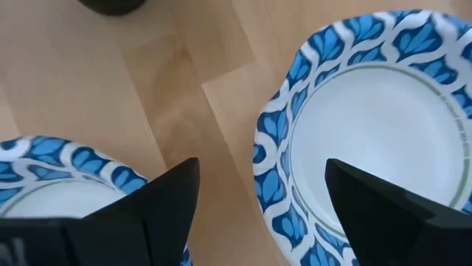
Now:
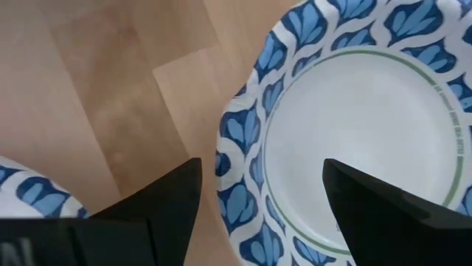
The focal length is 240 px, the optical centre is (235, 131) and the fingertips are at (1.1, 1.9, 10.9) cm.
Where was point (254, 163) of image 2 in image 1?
[283, 156]
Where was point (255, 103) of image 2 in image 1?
[286, 106]
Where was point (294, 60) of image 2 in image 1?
[316, 73]
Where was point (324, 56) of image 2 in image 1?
[342, 70]
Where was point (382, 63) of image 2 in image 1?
[392, 76]
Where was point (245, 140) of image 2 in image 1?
[278, 135]
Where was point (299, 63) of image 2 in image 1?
[320, 76]
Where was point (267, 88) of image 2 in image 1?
[295, 95]
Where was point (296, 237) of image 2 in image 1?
[318, 224]
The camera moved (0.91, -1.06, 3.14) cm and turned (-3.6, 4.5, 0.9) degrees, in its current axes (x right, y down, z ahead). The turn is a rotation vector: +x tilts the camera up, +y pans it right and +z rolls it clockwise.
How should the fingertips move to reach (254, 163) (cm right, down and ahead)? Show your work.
Same point in image 1: (283, 156)
Lens distortion: small
With the camera's turn undone = (283, 156) rotated by (3.6, -4.5, -0.9) degrees = (264, 140)
Parallax in y = 140 − 163 = -23 px
Pixels from centre = 140 − 131 = 9 px
Depth = (focal length × move down − pixels from centre × move ahead) / parallax = (240 × (-1.06) − 9 × 3.14) / (-23) = (-254.4 − 28.26) / (-23) = -282.66 / (-23) = 12.3 cm
Right of the camera = (x − centre x) × depth / focal length = (254 − 235) × 12.3 / 240 = 1.0 cm
Down from the camera = (y − centre y) × depth / focal length = (163 − 131) × 12.3 / 240 = 1.6 cm
From the fingertips = (right, down, depth) − fingertips = (1.0, 1.6, 12.3) − (1.1, 1.9, 10.9) = (-0.1, -0.3, 1.4) cm
Between the fingers? maybe
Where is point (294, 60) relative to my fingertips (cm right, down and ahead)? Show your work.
Same point in image 1: (316, 73)
Lens distortion: small
With the camera's turn undone = (316, 73) rotated by (3.6, -4.5, -0.9) degrees = (296, 57)
Parallax in y = 57 − 60 = -3 px, too small to triangulate
Depth ≈ 12.6 cm
Right of the camera = (x − centre x) × depth / focal length = (294 − 235) × 12.6 / 240 = 3.1 cm
Down from the camera = (y − centre y) × depth / focal length = (60 − 131) × 12.6 / 240 = -3.7 cm
From the fingertips = (right, down, depth) − fingertips = (3.1, -3.7, 12.6) − (1.1, 1.9, 10.9) = (2.0, -5.6, 1.7) cm
Between the fingers? no
